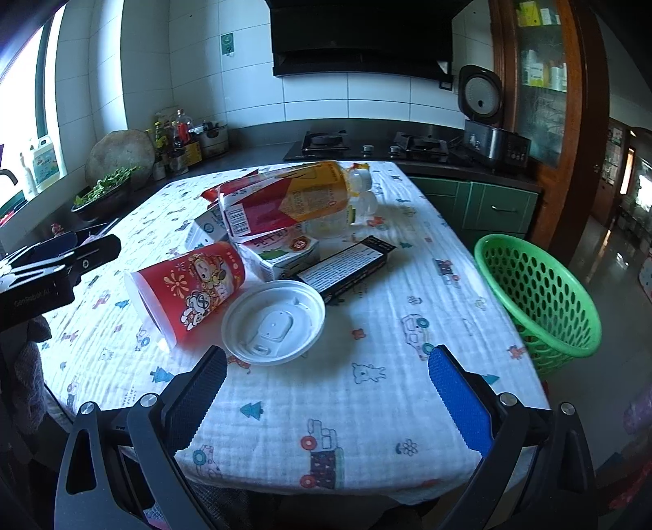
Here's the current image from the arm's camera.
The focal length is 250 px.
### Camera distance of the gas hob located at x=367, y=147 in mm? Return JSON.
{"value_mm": 847}

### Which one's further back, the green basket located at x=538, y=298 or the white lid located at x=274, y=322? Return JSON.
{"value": "green basket"}

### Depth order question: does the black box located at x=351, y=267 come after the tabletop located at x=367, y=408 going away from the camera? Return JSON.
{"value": true}

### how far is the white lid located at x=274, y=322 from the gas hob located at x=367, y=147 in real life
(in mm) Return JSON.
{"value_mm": 846}

